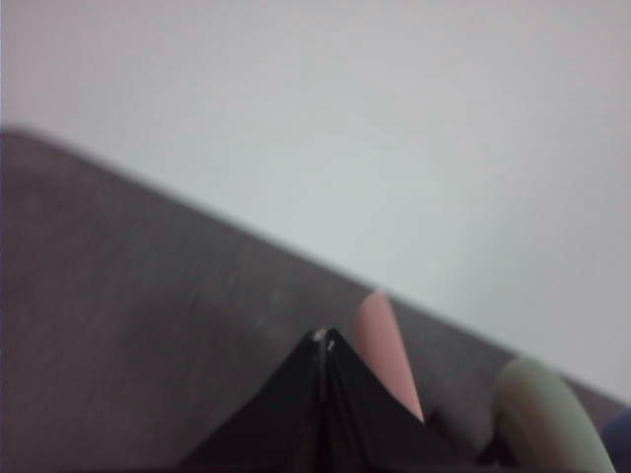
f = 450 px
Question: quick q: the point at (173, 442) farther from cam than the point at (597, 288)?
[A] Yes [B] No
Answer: B

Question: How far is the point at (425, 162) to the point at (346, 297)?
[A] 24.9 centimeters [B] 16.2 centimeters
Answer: A

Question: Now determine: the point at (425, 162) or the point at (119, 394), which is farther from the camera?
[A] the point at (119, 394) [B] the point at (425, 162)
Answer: B

